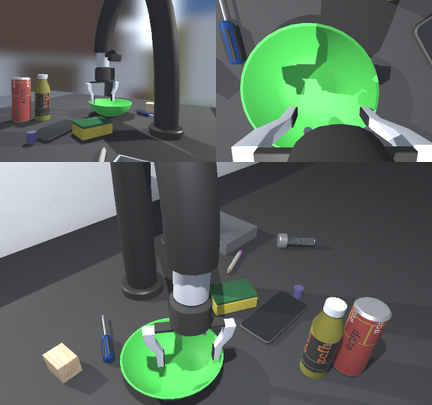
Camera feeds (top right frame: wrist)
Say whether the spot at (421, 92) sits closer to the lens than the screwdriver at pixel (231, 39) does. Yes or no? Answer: No.
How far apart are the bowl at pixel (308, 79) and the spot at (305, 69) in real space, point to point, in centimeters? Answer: About 1.5 cm.
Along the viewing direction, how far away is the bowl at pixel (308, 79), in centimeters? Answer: About 19.2 cm.
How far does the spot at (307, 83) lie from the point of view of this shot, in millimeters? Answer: About 193 mm.
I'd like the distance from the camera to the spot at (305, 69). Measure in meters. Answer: About 0.189 m.
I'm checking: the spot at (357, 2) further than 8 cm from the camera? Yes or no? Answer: Yes.
